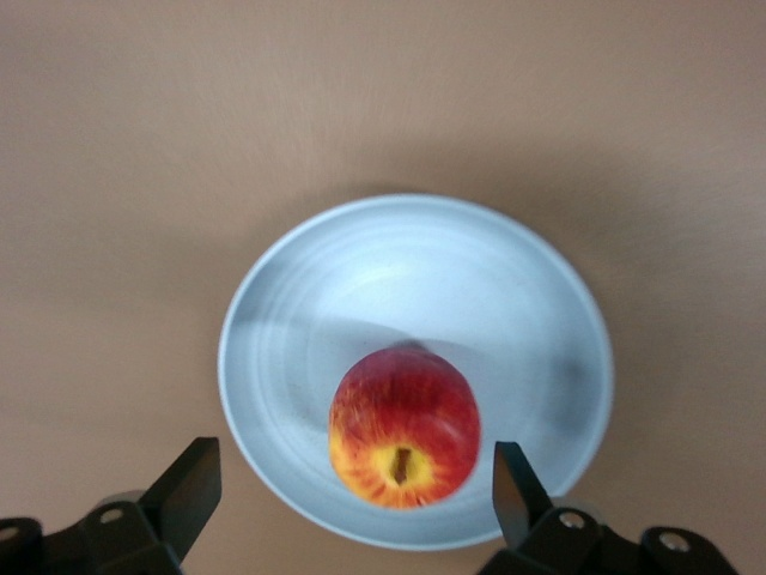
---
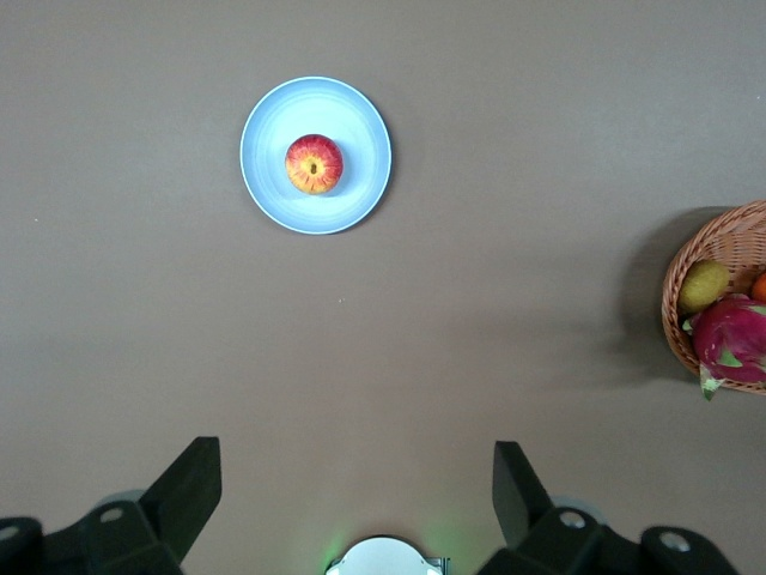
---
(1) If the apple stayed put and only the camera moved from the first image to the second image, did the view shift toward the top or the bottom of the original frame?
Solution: The bottom
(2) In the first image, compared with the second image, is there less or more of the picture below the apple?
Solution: Less
